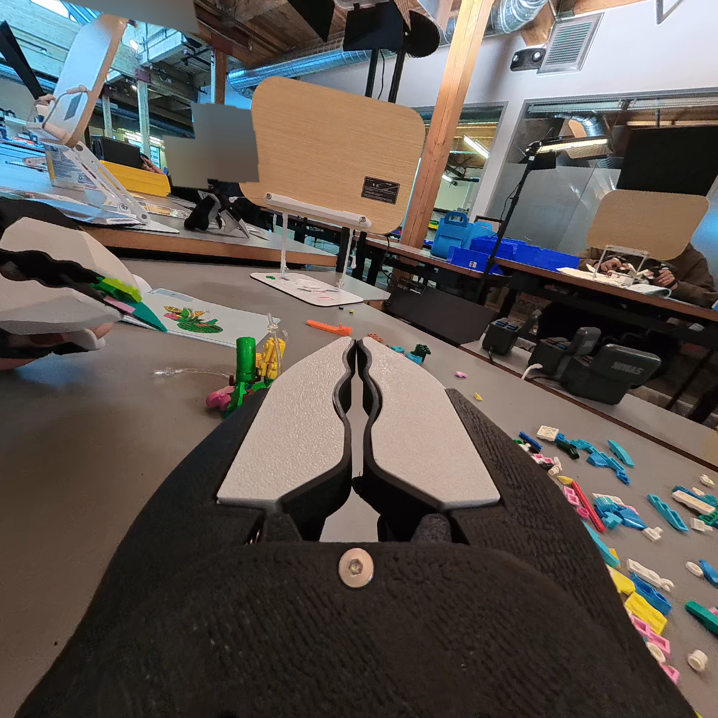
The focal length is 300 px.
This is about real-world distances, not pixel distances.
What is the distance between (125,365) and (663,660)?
41.0 cm

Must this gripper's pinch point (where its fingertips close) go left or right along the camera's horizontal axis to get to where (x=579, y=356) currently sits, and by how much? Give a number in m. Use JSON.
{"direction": "right", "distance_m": 0.344}

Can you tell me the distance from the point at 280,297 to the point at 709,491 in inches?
24.34

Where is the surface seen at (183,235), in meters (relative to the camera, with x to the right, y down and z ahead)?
(-0.387, -0.272, 0.665)

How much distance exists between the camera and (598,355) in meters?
0.418

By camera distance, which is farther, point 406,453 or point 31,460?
point 31,460

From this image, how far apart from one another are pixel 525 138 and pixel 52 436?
4683 mm

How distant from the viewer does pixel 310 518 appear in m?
0.071

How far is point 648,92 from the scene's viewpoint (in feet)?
8.655

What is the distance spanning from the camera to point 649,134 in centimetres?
109.1

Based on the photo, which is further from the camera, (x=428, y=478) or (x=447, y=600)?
(x=428, y=478)

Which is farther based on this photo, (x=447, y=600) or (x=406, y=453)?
(x=406, y=453)

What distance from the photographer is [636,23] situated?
102.65 inches

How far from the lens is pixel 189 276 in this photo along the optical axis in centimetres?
56.5

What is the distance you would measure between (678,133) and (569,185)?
256.0 cm

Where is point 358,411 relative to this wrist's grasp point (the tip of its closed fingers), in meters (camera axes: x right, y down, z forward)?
(0.000, 0.059, 0.148)

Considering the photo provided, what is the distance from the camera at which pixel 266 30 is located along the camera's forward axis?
16.368ft

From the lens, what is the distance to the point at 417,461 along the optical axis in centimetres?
7.3

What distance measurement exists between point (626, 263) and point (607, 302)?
19.93 inches

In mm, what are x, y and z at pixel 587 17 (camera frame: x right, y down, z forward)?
(2118, -3169, 2794)

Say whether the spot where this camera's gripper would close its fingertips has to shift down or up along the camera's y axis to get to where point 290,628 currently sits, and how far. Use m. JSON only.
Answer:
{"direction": "down", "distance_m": 0.047}

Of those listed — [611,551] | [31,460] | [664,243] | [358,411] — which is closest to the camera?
[31,460]

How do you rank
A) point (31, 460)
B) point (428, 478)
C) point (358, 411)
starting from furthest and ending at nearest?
point (358, 411), point (31, 460), point (428, 478)

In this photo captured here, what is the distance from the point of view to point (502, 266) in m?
1.789

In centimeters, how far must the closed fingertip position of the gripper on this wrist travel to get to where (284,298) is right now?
46.7

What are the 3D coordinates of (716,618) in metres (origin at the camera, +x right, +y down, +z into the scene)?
(0.204, 0.148, 0.172)

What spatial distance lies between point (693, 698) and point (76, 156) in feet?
3.095
